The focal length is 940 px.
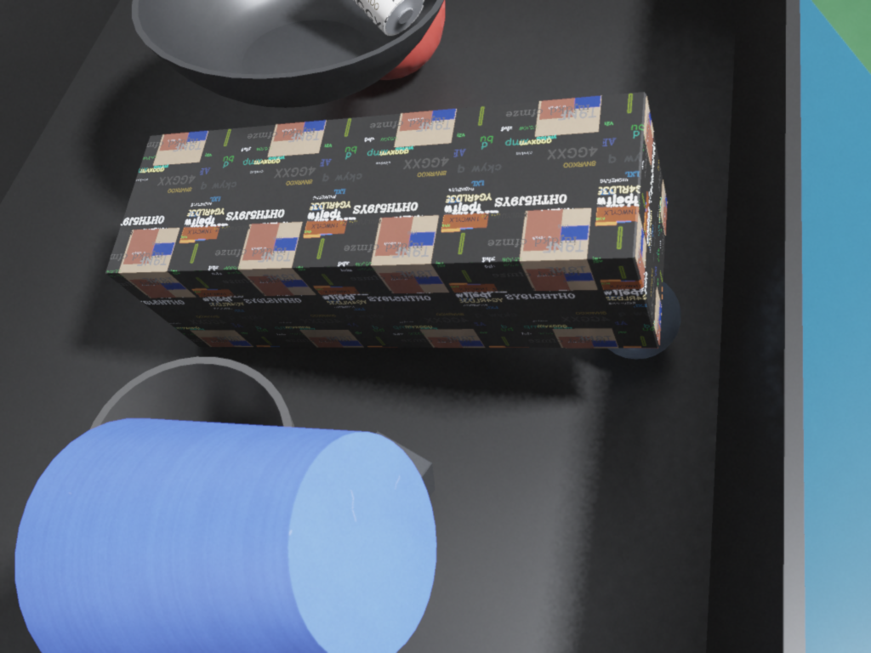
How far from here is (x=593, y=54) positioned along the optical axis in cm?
56.3

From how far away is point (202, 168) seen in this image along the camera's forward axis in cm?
40.7

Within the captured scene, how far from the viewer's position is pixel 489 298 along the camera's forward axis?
366mm

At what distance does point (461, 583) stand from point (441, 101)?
0.284 meters

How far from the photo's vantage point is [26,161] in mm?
536

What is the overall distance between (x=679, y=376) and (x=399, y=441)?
0.440 feet

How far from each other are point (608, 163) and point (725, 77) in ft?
0.807

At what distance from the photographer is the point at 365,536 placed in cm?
23.4

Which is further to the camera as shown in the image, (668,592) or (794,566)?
(668,592)

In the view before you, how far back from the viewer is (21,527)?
0.843 ft

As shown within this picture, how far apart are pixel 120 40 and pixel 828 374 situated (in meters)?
0.456

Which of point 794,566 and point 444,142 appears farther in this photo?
point 444,142

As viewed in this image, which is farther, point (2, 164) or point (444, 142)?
point (2, 164)

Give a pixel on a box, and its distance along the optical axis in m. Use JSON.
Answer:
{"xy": [407, 229], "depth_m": 0.358}

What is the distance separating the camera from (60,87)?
1.838 ft

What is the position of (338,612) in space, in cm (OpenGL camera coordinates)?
(-2.3, -6.8, -22.3)

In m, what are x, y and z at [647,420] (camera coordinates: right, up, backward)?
(0.096, -0.043, -0.429)

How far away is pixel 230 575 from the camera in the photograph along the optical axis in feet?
0.721
